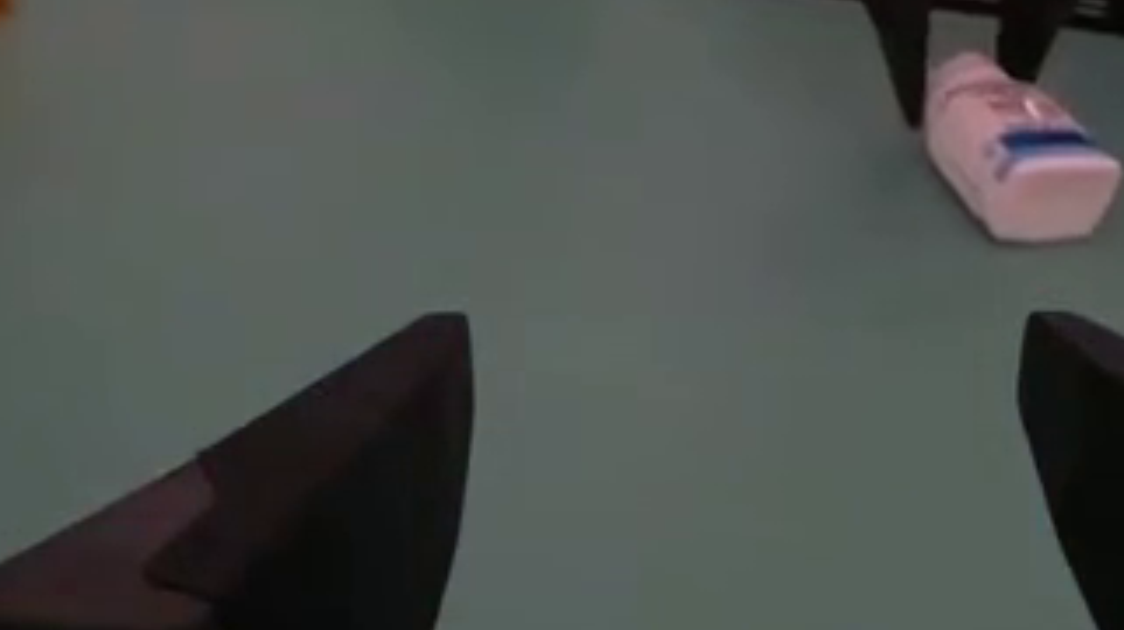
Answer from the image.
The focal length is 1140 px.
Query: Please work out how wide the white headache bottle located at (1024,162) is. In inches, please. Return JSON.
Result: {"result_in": 2.1}
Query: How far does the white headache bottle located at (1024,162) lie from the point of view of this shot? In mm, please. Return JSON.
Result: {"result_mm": 420}
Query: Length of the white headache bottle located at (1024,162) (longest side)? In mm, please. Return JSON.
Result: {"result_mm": 87}
